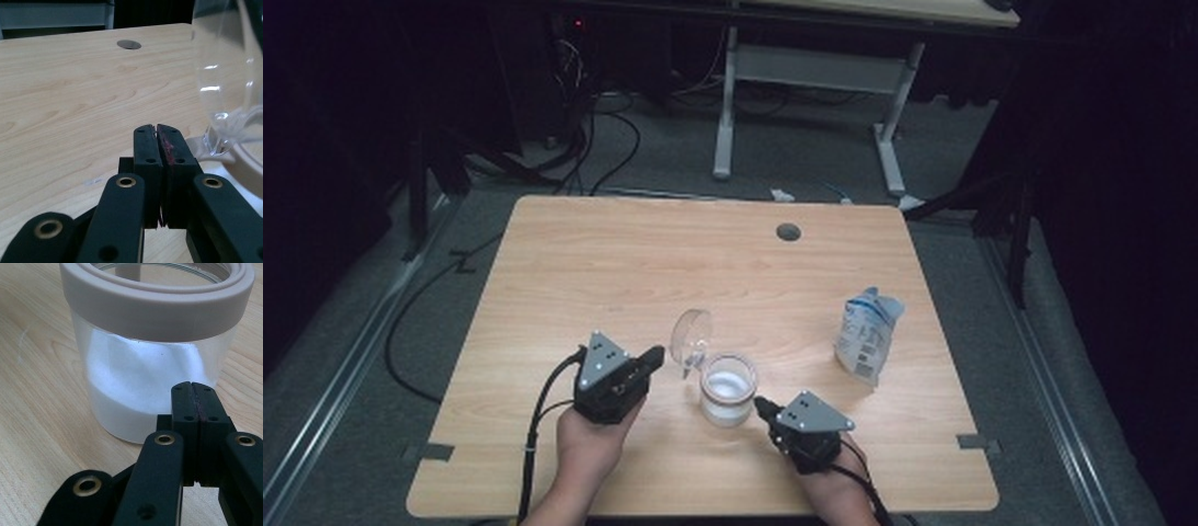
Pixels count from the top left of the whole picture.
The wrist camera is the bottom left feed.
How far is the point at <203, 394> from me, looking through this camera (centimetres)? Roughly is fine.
9 cm
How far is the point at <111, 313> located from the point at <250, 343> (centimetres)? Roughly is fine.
18 cm
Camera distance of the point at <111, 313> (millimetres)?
80 mm
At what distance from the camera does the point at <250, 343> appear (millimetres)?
210 mm
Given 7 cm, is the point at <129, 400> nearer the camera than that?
no
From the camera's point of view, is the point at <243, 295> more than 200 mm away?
no
